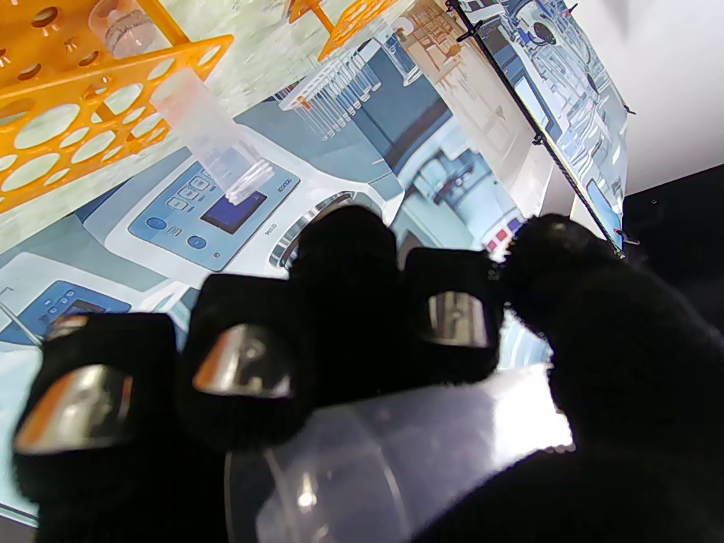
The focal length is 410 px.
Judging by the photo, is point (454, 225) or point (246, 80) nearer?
point (246, 80)

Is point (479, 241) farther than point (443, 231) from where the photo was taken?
Yes

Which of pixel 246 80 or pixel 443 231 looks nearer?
pixel 246 80

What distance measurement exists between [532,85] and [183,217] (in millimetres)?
1535

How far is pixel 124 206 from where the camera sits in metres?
0.62

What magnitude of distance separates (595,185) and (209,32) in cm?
186.3

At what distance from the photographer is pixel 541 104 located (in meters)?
1.69

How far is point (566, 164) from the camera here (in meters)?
1.67

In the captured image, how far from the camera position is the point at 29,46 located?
0.574 ft

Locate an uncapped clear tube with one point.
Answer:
(392, 453)

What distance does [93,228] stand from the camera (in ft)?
1.90

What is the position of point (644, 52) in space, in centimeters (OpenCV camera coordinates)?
(185.1, -145.0, 293.5)

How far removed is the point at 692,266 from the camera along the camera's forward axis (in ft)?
11.10

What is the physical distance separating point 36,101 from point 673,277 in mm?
4135

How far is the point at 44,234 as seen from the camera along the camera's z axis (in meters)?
0.54

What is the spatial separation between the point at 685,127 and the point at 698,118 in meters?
0.09

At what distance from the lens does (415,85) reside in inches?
49.11

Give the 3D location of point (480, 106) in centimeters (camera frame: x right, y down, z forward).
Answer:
(70.9, -100.2, 260.6)
